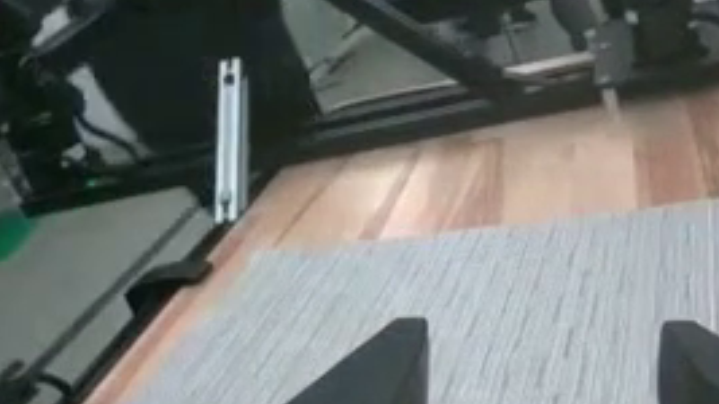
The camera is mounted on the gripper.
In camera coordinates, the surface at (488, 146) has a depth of 71 cm.
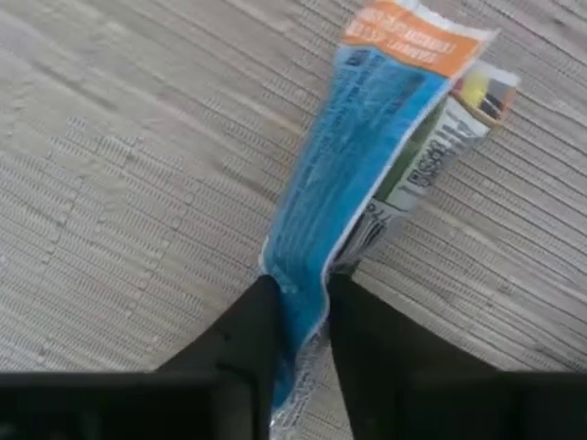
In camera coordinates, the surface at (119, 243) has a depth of 12 cm.
